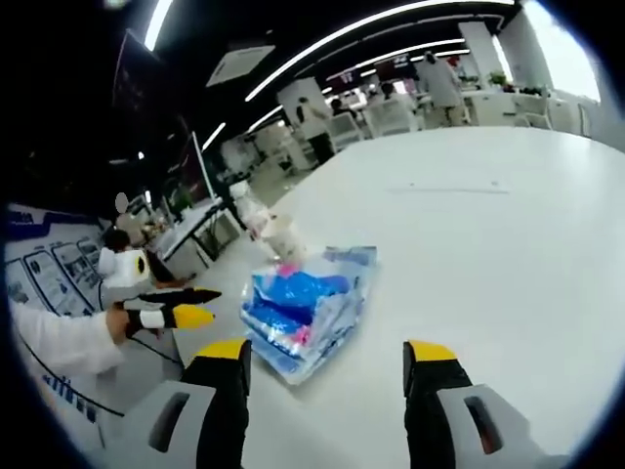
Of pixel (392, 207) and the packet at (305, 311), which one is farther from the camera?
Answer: pixel (392, 207)
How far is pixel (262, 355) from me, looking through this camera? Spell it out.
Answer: twenty centimetres
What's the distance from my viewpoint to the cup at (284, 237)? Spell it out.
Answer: thirty-five centimetres
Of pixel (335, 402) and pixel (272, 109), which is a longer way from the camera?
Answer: pixel (272, 109)
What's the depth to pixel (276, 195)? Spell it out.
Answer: three hundred fifty-two centimetres
